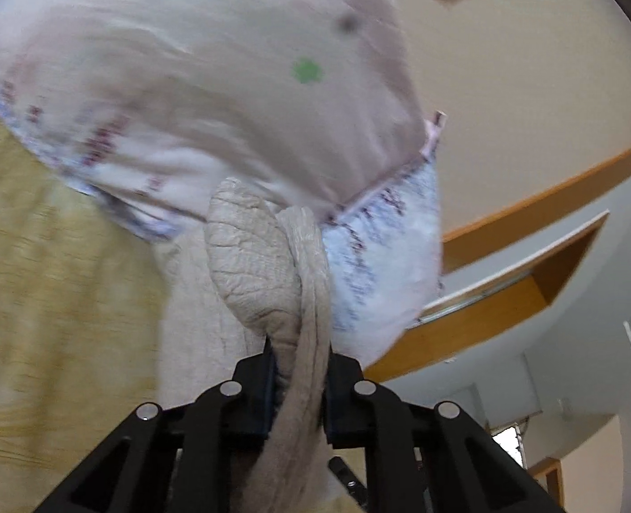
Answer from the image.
Prompt: Please tell me the depth of the spot at pixel 262,471 as seen from the camera.
[A] 2.4 inches
[B] 4.8 inches
[C] 0.6 inches
[D] 1.2 inches
Response: A

Prompt: camera to the spot at pixel 132,153 distance pls
[A] 10.1 inches
[B] 6.2 inches
Response: B

Prompt: Tell me how far into the scene the spot at pixel 80,402 sits, measured from the camera.
[A] 4.1 inches
[B] 2.1 inches
Response: A

Prompt: The spot at pixel 432,432 or the spot at pixel 365,100: which one is nearer the camera?
[A] the spot at pixel 365,100
[B] the spot at pixel 432,432
Response: B

Prompt: The spot at pixel 132,360 nearer to the lens than the spot at pixel 153,218?
[A] No
[B] Yes
Response: B

Prompt: What is the distance between the spot at pixel 80,402 and the spot at pixel 153,218, measured point to point?
[A] 3.6 inches
[B] 6.2 inches
Response: B

